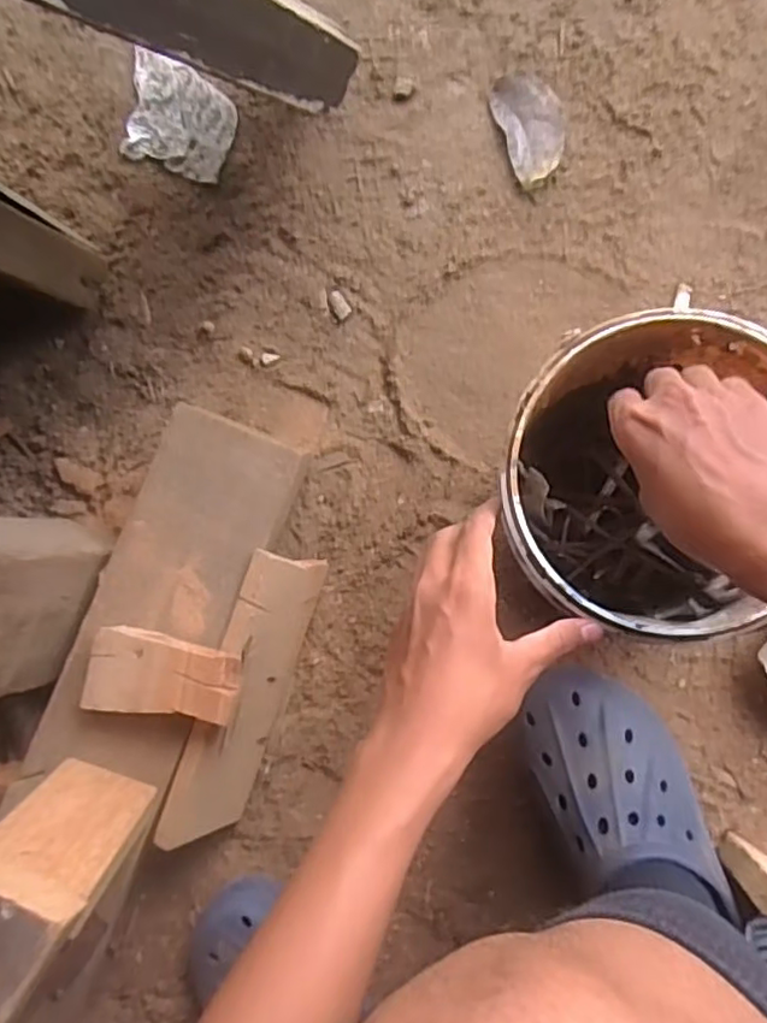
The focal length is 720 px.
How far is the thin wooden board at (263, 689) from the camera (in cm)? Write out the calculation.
Opposite edges: (294, 559), (193, 841)
Actual size ≈ 23.3 cm
Size in pixels = √((294 - 193)² + (841 - 559)²) = 300 px
Distance = focal length · actual size / size in pixels = 720 · 23.3 / 300 = 55.9 cm
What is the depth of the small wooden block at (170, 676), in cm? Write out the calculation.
Opposite edges: (87, 666), (239, 684)
Actual size ≈ 10.9 cm
Size in pixels = √((239 - 87)² + (684 - 666)²) = 153 px
Distance = focal length · actual size / size in pixels = 720 · 10.9 / 153 = 51.3 cm
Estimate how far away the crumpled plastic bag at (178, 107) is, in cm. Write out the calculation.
Opposite edges: (133, 85), (238, 122)
Actual size ≈ 9.8 cm
Size in pixels = √((238 - 133)² + (122 - 85)²) = 111 px
Distance = focal length · actual size / size in pixels = 720 · 9.8 / 111 = 63.6 cm
